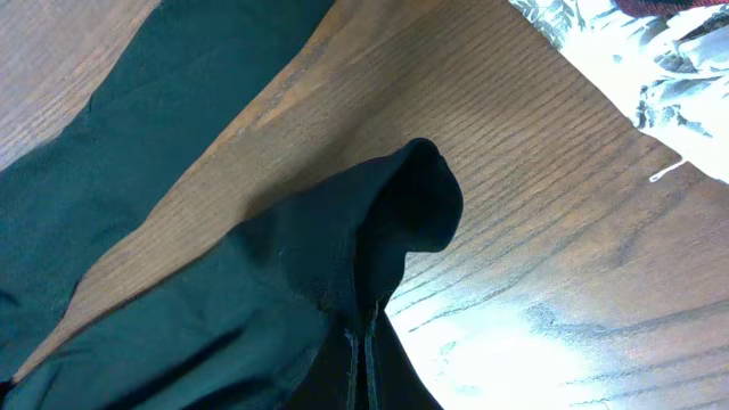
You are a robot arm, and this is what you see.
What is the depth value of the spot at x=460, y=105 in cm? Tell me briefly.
Roughly 21.4 centimetres from the viewpoint.

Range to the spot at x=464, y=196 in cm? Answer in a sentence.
The depth is 21.8 centimetres.

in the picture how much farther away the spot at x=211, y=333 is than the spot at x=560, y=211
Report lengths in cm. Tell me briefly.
by 5.6 centimetres

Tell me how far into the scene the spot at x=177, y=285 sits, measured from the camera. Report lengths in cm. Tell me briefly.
26.7 centimetres, roughly.

